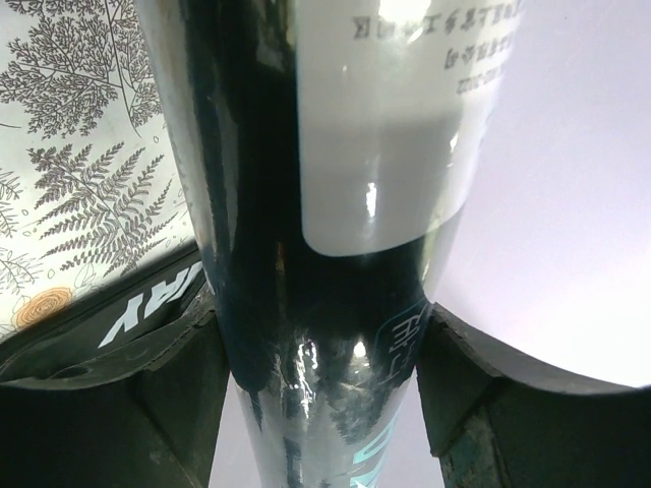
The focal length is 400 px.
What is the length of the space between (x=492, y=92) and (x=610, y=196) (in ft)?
2.047

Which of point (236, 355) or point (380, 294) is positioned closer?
point (380, 294)

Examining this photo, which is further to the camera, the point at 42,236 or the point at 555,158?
the point at 555,158

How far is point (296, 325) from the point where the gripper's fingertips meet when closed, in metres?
0.064

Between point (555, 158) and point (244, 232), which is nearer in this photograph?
point (244, 232)

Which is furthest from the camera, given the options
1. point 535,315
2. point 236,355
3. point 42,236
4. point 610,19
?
point 535,315

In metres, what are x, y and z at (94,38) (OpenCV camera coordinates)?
(-0.112, -0.101, 0.188)

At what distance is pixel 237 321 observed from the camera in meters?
0.093

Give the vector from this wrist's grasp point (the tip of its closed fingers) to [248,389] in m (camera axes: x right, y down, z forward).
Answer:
(-0.020, 0.021, -0.037)

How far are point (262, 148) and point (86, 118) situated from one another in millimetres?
202

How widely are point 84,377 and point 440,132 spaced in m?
0.071

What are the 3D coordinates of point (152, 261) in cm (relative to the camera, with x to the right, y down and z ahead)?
(-15.9, 1.3, 35.8)

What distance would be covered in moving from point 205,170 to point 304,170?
0.061 feet

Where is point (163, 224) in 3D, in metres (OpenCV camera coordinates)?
(-0.138, -0.020, 0.334)

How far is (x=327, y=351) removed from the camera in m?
0.091

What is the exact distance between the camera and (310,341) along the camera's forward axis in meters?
0.088

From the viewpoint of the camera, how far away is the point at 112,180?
25.6 cm

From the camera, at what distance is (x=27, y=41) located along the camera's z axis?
0.167 meters

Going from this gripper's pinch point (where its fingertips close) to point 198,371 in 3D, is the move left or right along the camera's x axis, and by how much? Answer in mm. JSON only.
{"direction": "left", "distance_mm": 31}

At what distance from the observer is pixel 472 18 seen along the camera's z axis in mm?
54

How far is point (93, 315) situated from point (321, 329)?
0.304 meters

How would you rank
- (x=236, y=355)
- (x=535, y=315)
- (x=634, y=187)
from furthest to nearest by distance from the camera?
(x=535, y=315)
(x=634, y=187)
(x=236, y=355)

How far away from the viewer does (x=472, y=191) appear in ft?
2.293

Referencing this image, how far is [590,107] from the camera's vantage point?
0.518m

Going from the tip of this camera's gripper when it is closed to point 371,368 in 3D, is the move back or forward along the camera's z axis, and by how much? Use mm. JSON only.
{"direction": "back", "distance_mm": 50}

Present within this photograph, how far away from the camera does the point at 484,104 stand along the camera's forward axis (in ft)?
0.220

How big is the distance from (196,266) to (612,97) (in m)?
0.550
